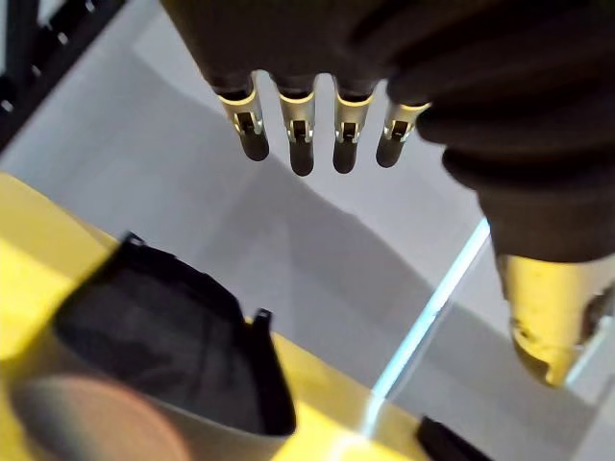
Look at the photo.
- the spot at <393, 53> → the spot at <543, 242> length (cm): 8
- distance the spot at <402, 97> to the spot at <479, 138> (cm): 2
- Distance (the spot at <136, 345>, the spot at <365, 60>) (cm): 15
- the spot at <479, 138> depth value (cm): 6
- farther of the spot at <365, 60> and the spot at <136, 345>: spot at <136, 345>
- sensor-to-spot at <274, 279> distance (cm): 57
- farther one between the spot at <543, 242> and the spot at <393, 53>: spot at <543, 242>
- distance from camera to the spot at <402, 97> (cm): 7
